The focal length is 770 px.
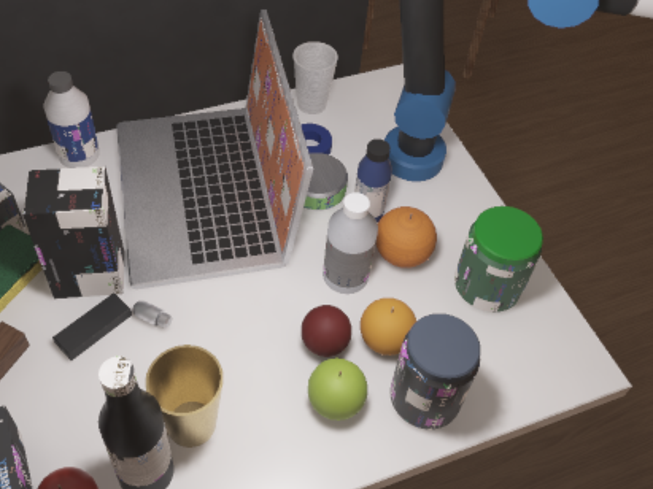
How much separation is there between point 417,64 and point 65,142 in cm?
49.3

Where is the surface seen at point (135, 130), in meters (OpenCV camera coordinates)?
(-0.285, -0.170, 1.142)

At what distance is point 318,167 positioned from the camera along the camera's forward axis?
1.09m

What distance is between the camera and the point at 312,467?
0.87 metres

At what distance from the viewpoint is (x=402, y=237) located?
986mm

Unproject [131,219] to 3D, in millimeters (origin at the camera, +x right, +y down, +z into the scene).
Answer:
(-265, -34, 1043)

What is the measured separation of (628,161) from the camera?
8.227 feet

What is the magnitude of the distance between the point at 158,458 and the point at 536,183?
188.2 cm

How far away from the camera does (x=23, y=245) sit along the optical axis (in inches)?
38.85

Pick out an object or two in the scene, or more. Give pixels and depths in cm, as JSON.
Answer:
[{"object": "bottle", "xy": [350, 245], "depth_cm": 92.6}, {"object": "plug", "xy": [151, 313], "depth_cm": 94.8}]

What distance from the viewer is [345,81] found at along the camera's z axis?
1.26m

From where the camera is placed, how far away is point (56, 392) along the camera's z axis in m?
0.90

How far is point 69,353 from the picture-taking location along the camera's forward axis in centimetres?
91.3
